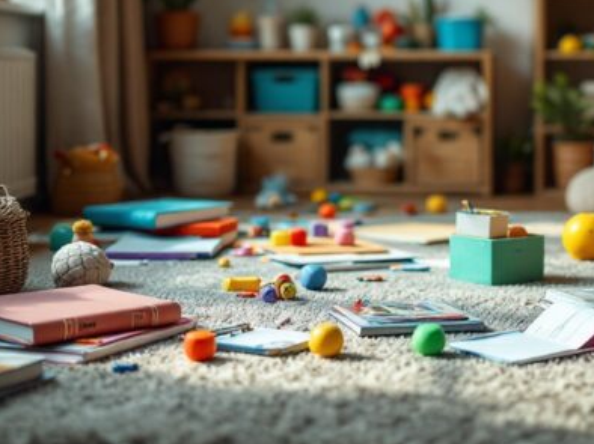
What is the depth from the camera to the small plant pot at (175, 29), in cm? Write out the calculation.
Edge pixels: (157, 29), (199, 29)
Physical span across the line of sight: about 19.5 cm
Apparent span = 199 - 157 = 42 px
Focal length: about 1100 px
Distance = focal length * physical span / apparent span = 1100 * 19.5 / 42 = 510.7 cm
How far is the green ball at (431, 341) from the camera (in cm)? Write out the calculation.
Edge pixels: (411, 339), (446, 339)
Physical span across the line of sight: about 6.6 cm
Apparent span = 446 - 411 = 35 px
Distance = focal length * physical span / apparent span = 1100 * 6.6 / 35 = 207.4 cm
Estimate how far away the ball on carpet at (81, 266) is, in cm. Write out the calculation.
Edge pixels: (50, 264), (112, 264)
Physical span across the line of sight: about 14.7 cm
Apparent span = 112 - 50 = 62 px
Distance = focal length * physical span / apparent span = 1100 * 14.7 / 62 = 260.8 cm
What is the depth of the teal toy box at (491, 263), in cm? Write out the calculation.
Edge pixels: (449, 260), (544, 259)
Physical span across the line of sight: about 24.5 cm
Apparent span = sqrt((544 - 449)^2 + (260 - 259)^2) = 95 px
Distance = focal length * physical span / apparent span = 1100 * 24.5 / 95 = 283.7 cm
